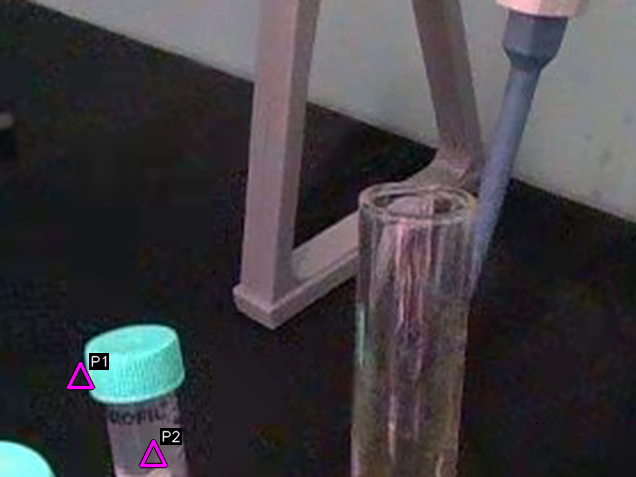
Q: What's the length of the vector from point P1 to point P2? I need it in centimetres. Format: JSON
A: {"value_cm": 18.8}
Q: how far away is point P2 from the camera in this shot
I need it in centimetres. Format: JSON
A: {"value_cm": 20.6}
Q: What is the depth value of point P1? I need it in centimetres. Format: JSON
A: {"value_cm": 38.3}
